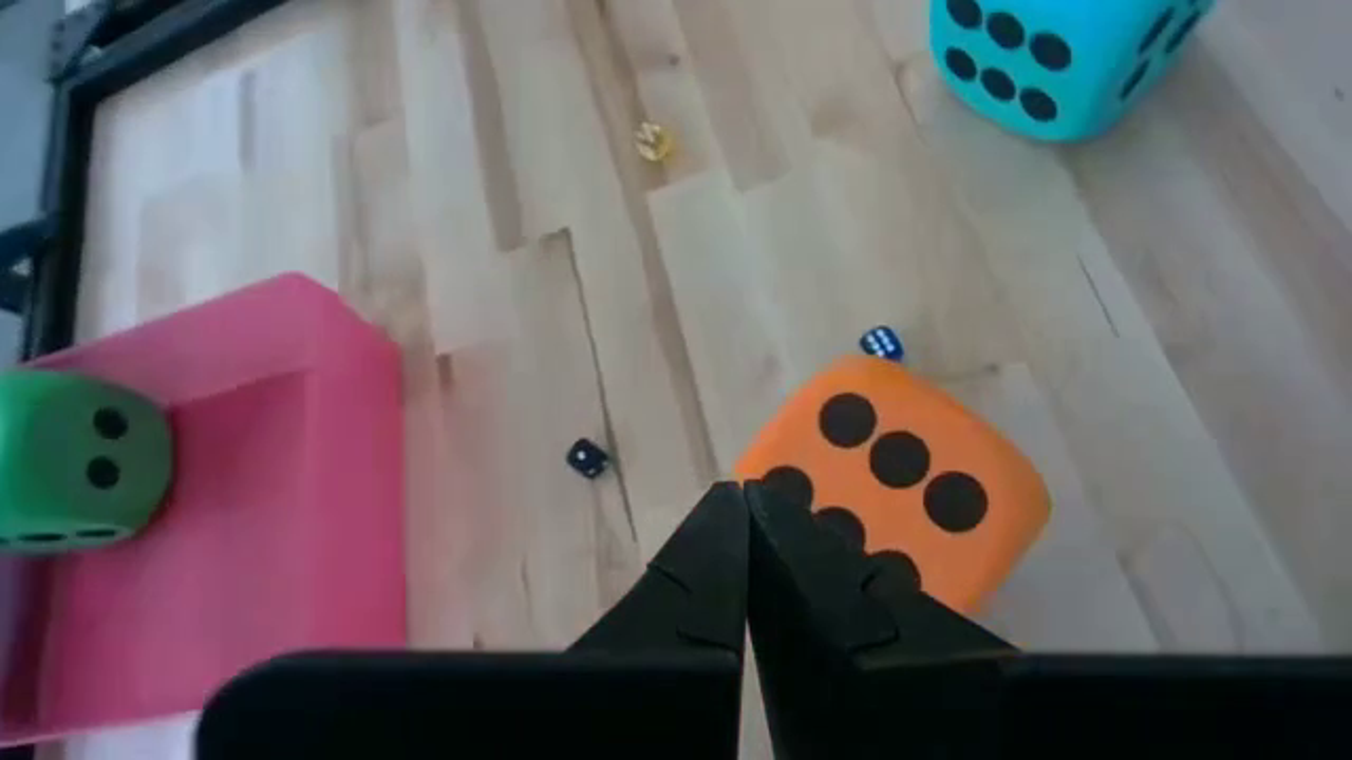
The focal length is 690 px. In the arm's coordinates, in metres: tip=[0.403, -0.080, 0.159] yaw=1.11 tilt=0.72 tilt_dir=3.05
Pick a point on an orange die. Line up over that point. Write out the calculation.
Orange die: pixel (898, 497)
Going straight down, the gripper lands at: (841, 566)
Error right in the image ≈ 0.024 m
Error up in the image ≈ 0.015 m
Image right, in the arm's axes = (cos(yaw), sin(yaw)) = (cos(1.11), sin(1.11)) = (0.445, 0.896)
Image up, in the arm's axes = (-sin(yaw), cos(yaw)) = (-0.896, 0.445)
Move = error right × image right + error up × image up = 0.024 × (0.445, 0.896) + 0.015 × (-0.896, 0.445) = (-0.003, 0.028) m
New position = tip + move = (0.403, -0.080) + (-0.003, 0.028) = (0.400, -0.052) m
Length of the move = √((-0.003)² + 0.028²) = 0.028 m
Lined up to begin with (within 0.02 m)? 0.028 ≥ 0.02, so no
